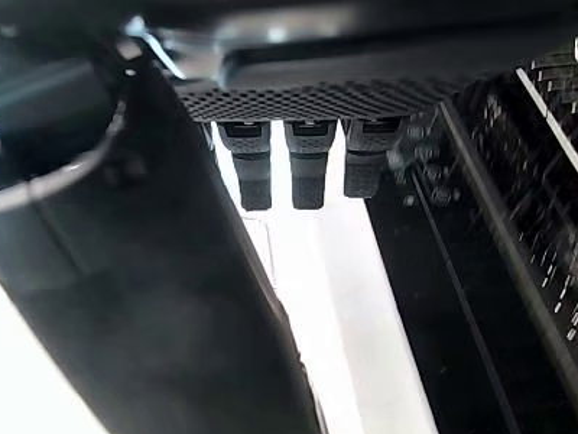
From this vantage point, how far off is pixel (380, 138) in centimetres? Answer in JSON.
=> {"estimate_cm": 13.6}
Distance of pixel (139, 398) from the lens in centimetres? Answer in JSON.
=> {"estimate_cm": 6.2}
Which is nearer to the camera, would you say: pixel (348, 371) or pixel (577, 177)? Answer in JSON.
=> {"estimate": "pixel (348, 371)"}
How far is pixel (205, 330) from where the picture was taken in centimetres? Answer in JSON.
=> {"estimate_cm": 6.0}
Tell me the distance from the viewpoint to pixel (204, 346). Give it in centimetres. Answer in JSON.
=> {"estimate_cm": 6.1}
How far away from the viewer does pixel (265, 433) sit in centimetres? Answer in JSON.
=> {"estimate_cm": 7.1}
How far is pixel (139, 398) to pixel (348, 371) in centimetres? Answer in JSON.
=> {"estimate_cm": 18.8}
